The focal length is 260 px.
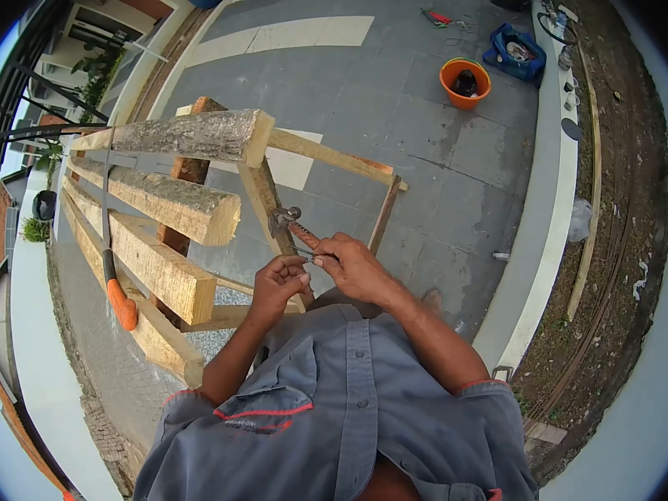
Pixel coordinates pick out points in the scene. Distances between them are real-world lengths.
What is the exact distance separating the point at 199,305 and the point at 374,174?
0.793 m

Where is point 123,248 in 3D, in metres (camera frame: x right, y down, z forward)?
(-0.322, -0.010, 0.299)

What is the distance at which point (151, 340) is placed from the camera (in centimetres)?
26.3

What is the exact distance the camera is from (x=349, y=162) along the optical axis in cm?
73.0

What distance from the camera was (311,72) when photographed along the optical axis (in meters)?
1.526

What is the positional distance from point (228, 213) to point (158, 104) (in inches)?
127.78

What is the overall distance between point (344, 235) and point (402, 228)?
1004 millimetres

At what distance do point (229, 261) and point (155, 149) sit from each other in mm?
1571

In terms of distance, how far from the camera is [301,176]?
1530mm

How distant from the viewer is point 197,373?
0.829 ft

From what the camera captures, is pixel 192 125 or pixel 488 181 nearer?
pixel 192 125

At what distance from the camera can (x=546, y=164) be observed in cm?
102.2

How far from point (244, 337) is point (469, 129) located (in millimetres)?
1486

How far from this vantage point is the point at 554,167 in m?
0.999

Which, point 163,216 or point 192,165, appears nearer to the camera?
point 163,216

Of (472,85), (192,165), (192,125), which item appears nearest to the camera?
(192,125)

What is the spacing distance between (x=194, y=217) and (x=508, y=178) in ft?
4.818

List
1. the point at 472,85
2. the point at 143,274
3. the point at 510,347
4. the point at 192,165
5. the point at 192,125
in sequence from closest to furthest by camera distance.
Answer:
1. the point at 192,125
2. the point at 143,274
3. the point at 192,165
4. the point at 510,347
5. the point at 472,85

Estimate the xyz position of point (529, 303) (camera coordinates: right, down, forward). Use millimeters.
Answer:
(742, 187, 751)

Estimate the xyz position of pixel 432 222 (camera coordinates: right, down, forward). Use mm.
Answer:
(527, -153, 1307)

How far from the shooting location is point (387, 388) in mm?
274

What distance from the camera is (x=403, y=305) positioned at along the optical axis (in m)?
0.355

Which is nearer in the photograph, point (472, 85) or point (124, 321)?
point (124, 321)
